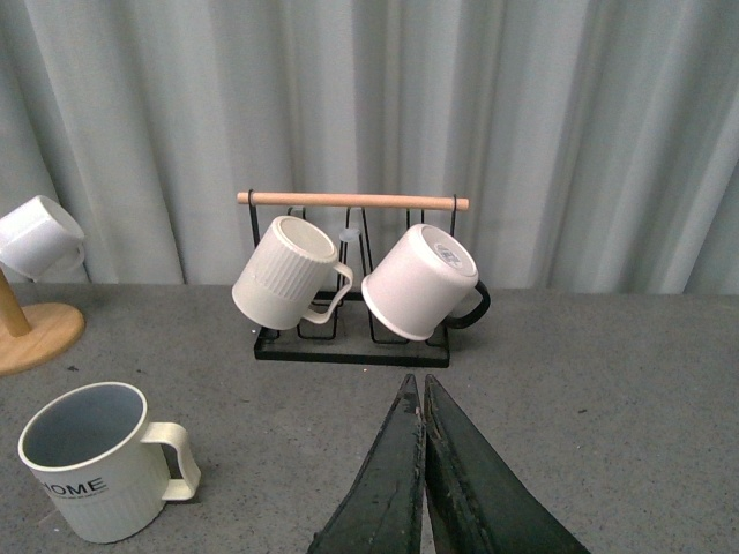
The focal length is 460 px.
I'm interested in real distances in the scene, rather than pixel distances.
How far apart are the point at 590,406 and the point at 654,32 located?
42.1 centimetres

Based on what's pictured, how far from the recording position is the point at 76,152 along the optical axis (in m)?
0.556

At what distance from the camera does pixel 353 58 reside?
0.515 metres

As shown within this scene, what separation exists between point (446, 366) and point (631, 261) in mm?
349

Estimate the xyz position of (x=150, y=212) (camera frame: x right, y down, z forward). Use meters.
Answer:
(-0.298, -0.095, 0.621)

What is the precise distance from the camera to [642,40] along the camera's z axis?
0.522 m

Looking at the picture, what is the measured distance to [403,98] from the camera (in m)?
0.584

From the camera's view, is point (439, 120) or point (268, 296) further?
point (439, 120)

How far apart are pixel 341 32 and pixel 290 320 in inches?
12.61

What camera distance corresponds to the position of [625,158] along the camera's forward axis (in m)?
0.581

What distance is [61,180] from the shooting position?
2.002 ft

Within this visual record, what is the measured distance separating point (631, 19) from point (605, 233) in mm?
262

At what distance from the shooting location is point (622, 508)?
37.2cm

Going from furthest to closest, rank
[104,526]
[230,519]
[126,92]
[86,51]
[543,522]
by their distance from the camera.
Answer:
[126,92] > [86,51] > [230,519] > [104,526] > [543,522]

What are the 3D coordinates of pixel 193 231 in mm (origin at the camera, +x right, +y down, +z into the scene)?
(-252, -73, 653)

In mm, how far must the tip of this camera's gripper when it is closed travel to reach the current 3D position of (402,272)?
345

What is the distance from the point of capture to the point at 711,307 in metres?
0.634

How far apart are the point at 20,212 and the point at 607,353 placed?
68.2cm

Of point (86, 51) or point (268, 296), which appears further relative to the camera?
point (86, 51)

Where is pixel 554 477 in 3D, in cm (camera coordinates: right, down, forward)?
(16.1, 17.0, 39.8)

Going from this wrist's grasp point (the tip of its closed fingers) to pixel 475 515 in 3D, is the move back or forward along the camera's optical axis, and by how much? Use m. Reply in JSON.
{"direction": "back", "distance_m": 0.038}

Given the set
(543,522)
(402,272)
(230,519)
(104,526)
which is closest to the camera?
(543,522)

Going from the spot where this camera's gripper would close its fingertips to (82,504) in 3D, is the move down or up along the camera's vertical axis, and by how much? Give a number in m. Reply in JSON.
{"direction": "down", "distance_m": 0.131}

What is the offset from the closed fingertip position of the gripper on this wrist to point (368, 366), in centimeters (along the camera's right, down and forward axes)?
(-1.0, 7.3, 42.4)

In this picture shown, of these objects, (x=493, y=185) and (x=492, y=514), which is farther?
(x=493, y=185)

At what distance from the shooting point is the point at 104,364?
0.528 metres

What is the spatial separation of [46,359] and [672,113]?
796mm
